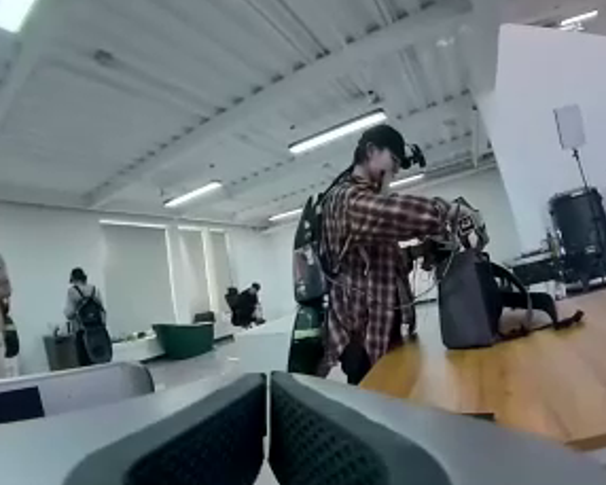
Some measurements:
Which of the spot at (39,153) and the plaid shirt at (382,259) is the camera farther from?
The spot at (39,153)
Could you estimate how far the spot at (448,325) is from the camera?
0.97 m
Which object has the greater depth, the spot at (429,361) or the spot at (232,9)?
The spot at (232,9)
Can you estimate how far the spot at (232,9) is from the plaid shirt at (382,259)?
2.07 m
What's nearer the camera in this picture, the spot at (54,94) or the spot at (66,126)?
The spot at (54,94)
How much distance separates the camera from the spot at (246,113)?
3.10 m
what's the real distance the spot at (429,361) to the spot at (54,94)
3.31 m
